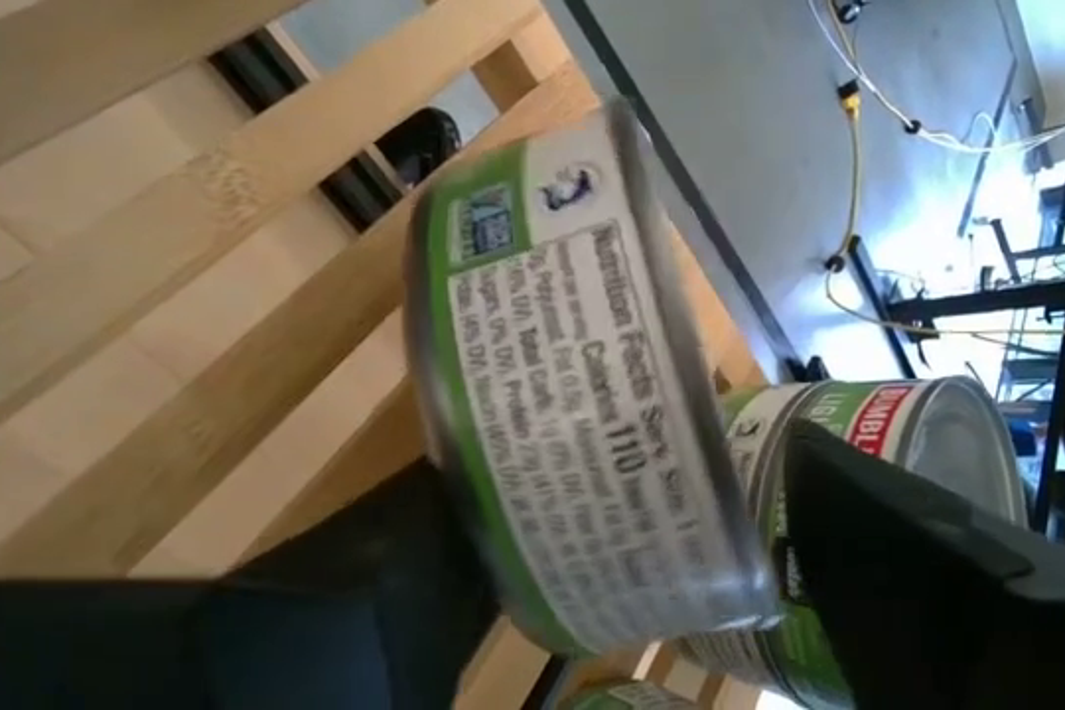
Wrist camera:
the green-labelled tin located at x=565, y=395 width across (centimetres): 4
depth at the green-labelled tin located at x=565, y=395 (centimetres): 8
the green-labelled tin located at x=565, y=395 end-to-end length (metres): 0.07
